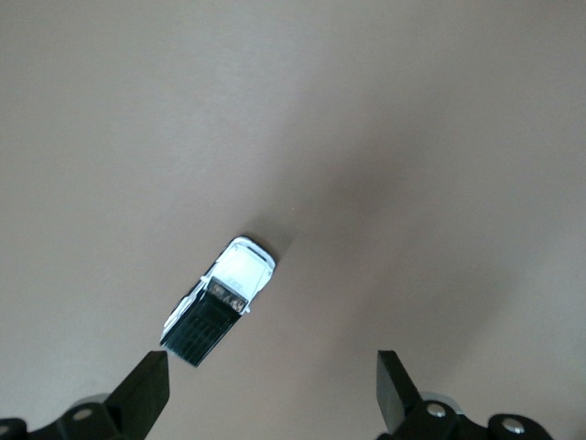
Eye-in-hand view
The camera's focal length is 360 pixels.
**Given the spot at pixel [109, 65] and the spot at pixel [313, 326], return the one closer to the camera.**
spot at pixel [109, 65]

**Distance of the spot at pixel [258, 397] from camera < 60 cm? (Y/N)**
Y

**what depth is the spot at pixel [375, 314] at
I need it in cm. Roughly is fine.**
38

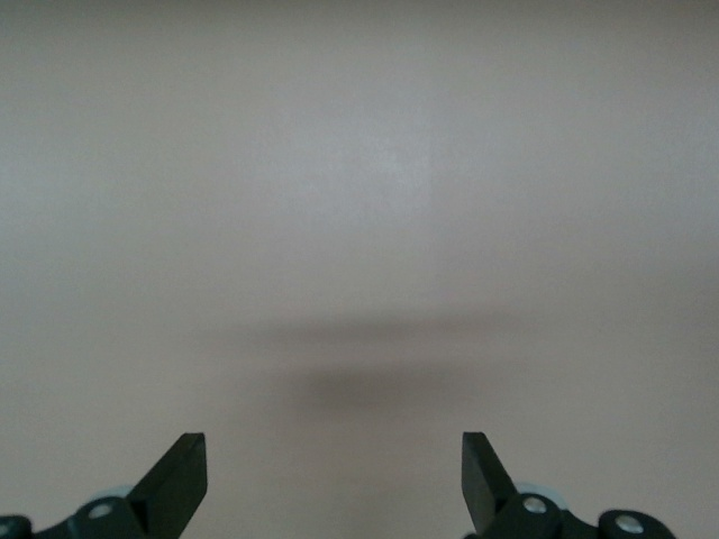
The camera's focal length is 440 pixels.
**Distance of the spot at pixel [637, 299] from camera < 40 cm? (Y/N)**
N

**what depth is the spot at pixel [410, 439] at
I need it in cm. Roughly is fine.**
58

